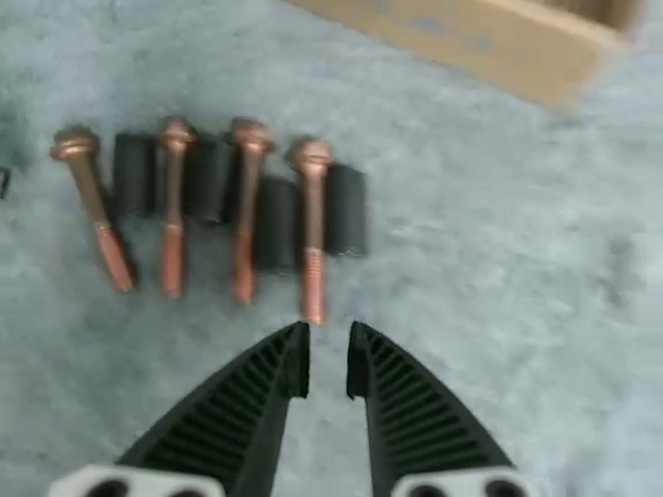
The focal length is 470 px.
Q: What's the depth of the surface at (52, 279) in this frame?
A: 20.8 cm
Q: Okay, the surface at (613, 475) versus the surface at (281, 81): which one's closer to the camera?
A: the surface at (613, 475)
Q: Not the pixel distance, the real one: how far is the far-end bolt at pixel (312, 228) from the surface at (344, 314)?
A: 3.9 cm
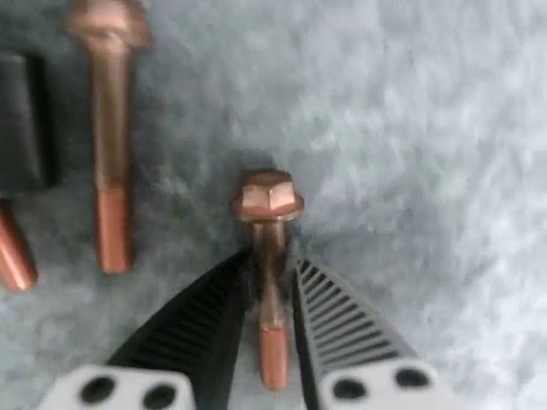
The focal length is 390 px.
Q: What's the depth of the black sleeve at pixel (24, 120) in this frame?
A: 9.2 cm
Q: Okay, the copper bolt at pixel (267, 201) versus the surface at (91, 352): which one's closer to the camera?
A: the copper bolt at pixel (267, 201)
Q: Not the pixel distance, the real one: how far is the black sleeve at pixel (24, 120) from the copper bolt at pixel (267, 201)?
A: 6.2 cm
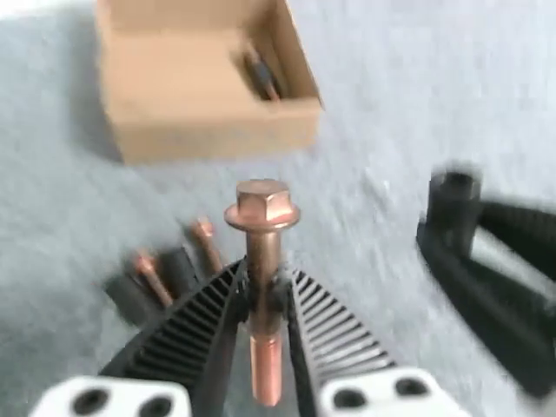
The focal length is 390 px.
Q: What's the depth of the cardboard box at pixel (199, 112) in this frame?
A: 27.6 cm
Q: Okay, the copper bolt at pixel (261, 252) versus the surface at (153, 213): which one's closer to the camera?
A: the copper bolt at pixel (261, 252)
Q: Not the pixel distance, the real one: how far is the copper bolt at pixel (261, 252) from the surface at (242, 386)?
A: 16.3 cm
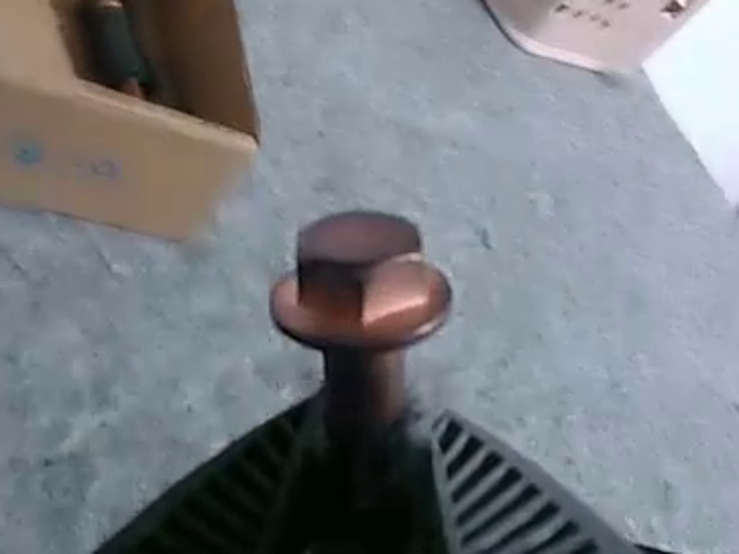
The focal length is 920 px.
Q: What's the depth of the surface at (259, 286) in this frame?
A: 32.1 cm
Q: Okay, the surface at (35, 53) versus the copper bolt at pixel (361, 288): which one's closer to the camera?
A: the copper bolt at pixel (361, 288)
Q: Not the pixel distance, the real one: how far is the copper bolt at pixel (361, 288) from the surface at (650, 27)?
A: 58.0 cm
